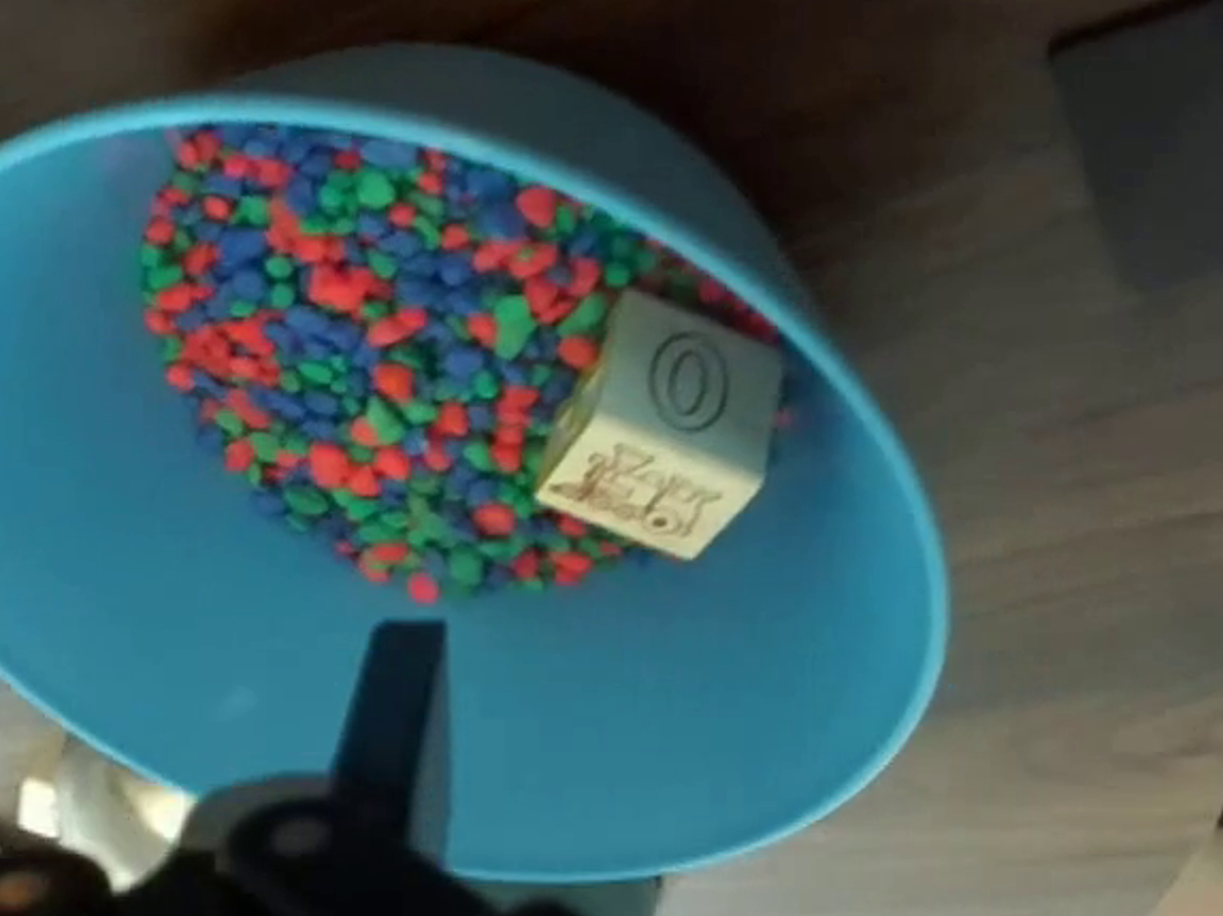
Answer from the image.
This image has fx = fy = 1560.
[request] Before the grasp: does the wooden letter block at x=665, y=429 fit within a 3 inches grip aperture?
[reply] Yes
[request] Distance of the wooden letter block at x=665, y=429 relative to the blue bowl at x=33, y=399 in inches?
[reply] About 4.4 inches
